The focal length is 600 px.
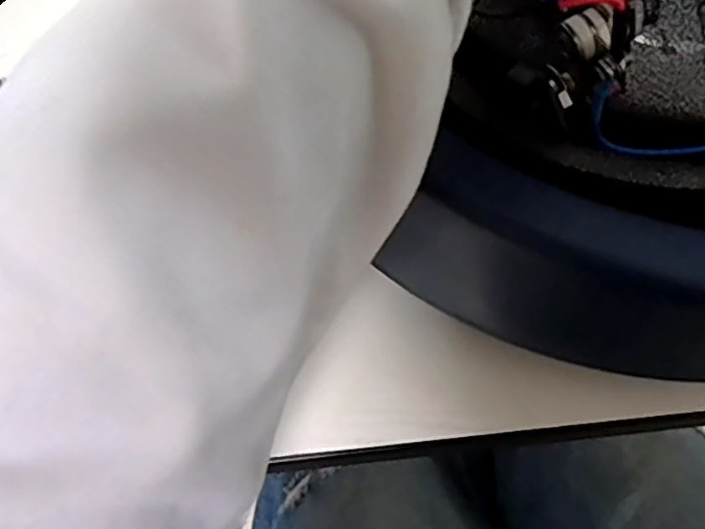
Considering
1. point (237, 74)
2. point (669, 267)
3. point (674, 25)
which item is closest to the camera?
point (237, 74)

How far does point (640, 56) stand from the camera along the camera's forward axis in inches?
7.39

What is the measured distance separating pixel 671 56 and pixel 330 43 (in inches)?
6.04

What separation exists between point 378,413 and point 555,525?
0.264 m

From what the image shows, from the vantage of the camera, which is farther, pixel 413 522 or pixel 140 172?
pixel 413 522

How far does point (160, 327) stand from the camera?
72 mm

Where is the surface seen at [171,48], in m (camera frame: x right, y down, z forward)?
(-0.020, -0.024, 0.068)

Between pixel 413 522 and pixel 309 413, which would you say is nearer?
pixel 309 413

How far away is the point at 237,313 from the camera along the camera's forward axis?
8.1 cm

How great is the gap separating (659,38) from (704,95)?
0.074 feet

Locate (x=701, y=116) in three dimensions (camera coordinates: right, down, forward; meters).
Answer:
(0.107, -0.045, 0.185)

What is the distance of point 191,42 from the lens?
0.068 meters

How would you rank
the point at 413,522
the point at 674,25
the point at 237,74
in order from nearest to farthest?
the point at 237,74 → the point at 674,25 → the point at 413,522

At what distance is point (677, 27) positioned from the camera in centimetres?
18.5

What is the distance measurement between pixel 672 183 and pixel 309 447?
0.156 metres

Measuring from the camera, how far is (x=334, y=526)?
40.4 cm

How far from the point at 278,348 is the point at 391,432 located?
131 mm

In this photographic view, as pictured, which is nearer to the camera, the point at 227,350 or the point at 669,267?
the point at 227,350

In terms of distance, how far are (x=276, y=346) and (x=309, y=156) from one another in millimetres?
28

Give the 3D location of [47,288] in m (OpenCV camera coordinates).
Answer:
(-0.033, 0.003, 0.066)

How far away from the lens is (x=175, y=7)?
2.71 inches

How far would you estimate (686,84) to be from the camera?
18.5 cm

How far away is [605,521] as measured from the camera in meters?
0.391
